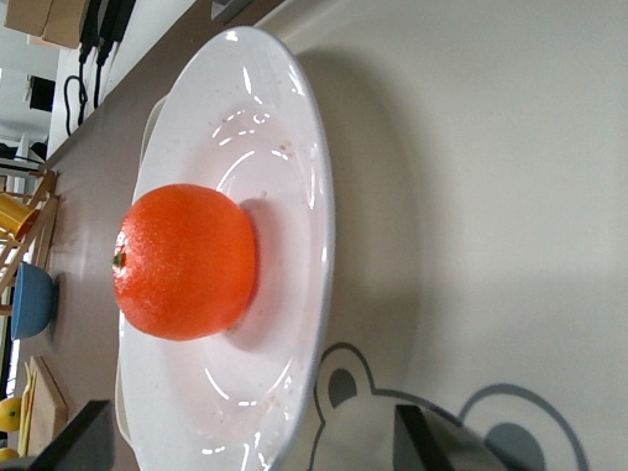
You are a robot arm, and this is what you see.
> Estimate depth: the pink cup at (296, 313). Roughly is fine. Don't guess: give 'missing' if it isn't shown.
missing
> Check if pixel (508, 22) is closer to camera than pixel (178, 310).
Yes
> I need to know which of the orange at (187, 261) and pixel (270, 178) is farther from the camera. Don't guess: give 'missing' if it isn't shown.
Pixel (270, 178)
